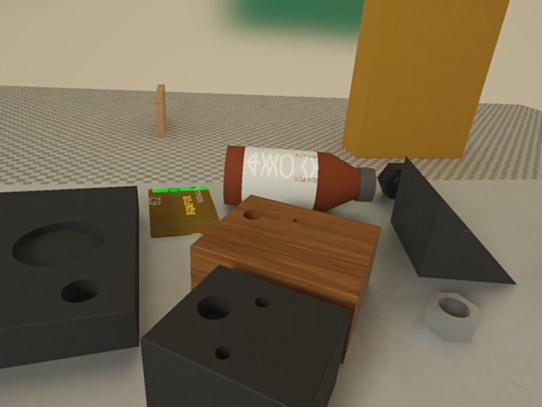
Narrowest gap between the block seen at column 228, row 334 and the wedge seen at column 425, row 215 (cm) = 11.4
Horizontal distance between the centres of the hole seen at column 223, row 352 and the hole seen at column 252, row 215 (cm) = 11.0
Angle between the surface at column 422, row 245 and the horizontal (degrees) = 90
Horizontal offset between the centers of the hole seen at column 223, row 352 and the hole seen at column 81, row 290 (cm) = 9.4
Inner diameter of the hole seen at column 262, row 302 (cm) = 0.7
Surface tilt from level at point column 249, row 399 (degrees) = 90
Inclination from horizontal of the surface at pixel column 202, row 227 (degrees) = 0
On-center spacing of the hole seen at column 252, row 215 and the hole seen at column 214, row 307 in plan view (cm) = 8.7
